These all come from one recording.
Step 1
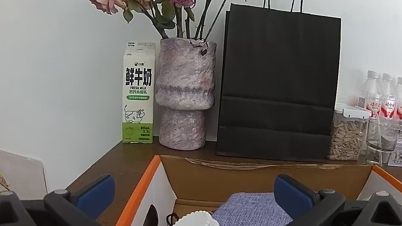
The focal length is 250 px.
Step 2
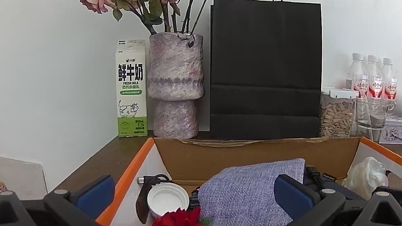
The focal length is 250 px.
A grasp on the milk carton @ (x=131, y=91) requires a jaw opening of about 0.07 meters.
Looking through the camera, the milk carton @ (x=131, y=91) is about 0.57 meters away.
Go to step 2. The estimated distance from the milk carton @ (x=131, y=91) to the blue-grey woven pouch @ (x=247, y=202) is 0.44 meters.
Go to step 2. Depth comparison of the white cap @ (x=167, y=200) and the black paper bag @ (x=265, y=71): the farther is the black paper bag.
